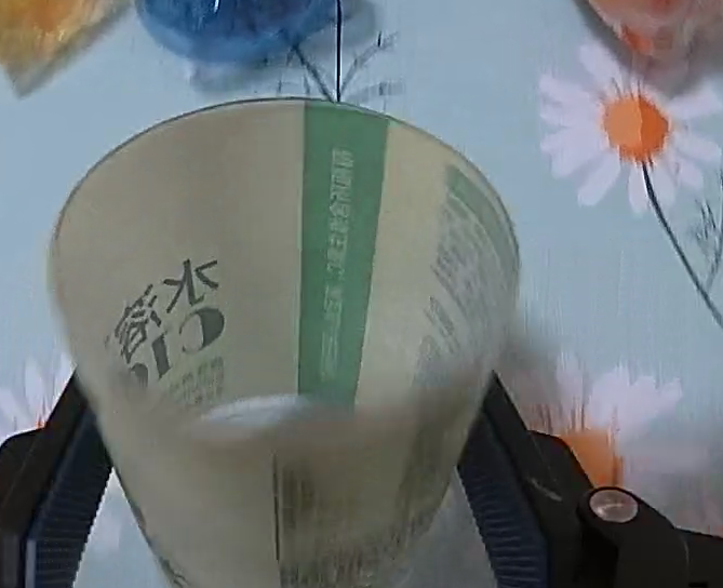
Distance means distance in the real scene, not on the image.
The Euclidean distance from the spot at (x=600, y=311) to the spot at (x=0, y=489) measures 15.2cm.
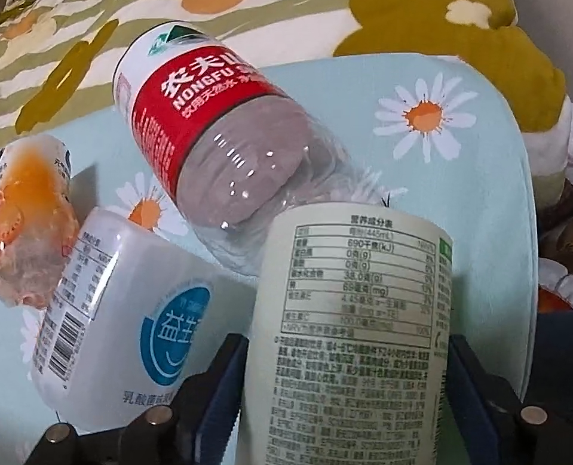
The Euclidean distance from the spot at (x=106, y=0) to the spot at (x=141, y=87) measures 87.8cm.
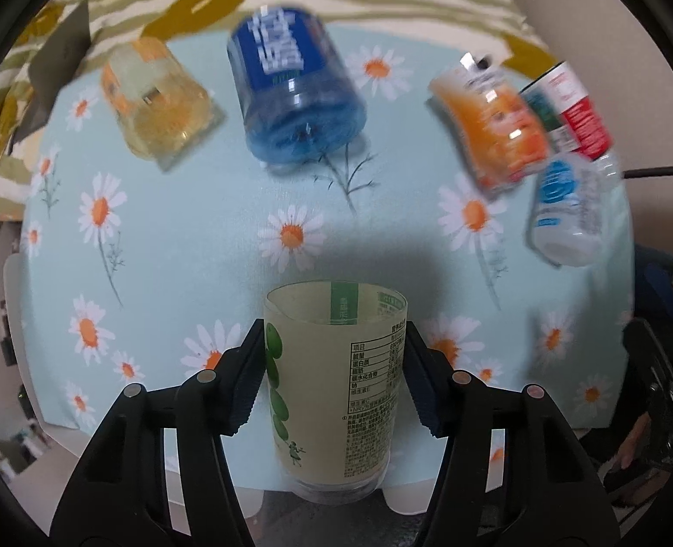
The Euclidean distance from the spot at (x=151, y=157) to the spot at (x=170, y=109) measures 5.7cm.
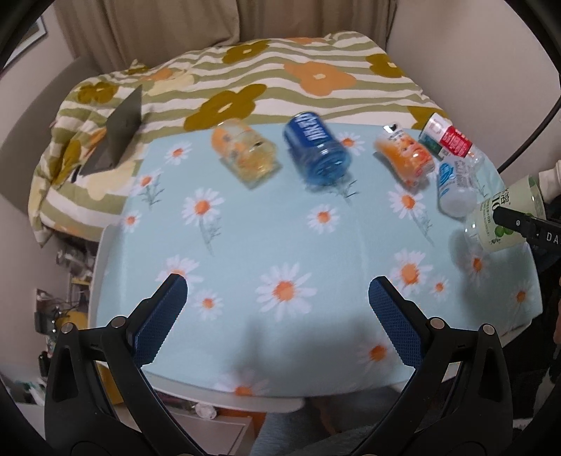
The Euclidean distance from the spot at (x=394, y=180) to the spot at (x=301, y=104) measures 46.8cm.
